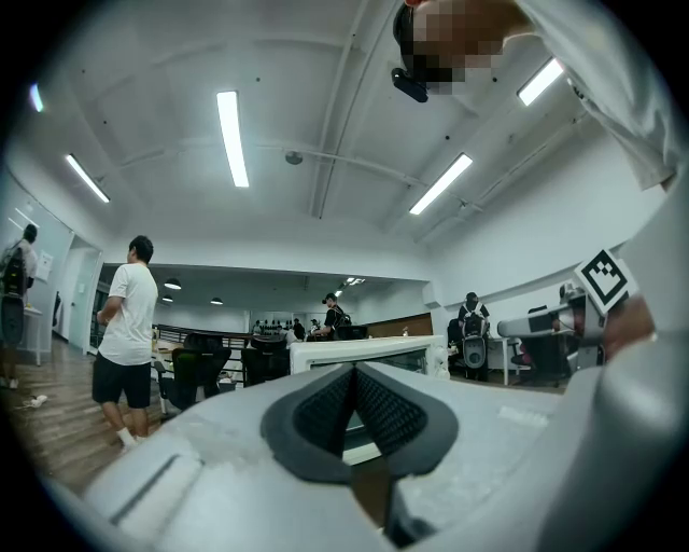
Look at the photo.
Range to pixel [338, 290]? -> 4.673 metres
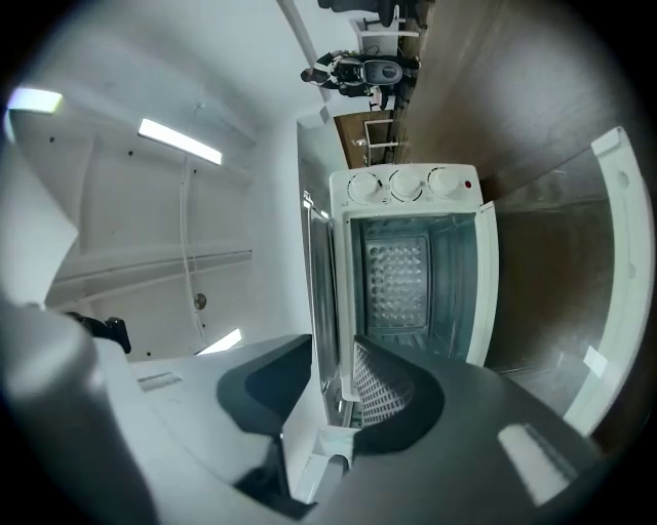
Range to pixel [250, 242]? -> 2.916 metres
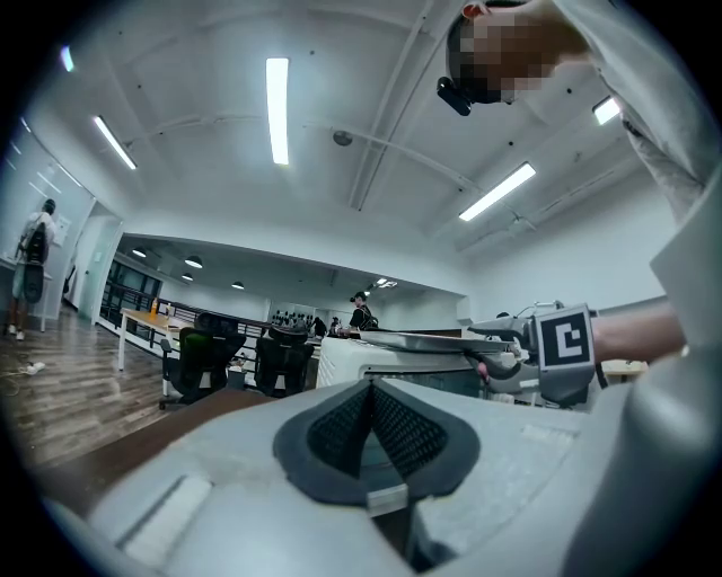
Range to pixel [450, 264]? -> 3.369 metres
